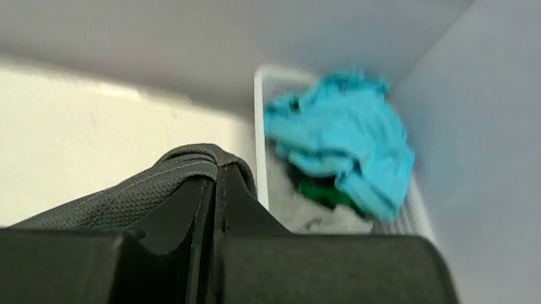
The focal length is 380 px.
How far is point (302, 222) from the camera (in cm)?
54.2
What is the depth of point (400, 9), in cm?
57.1
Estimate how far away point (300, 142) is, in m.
0.592
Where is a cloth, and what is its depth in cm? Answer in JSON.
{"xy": [337, 130], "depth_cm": 58.7}
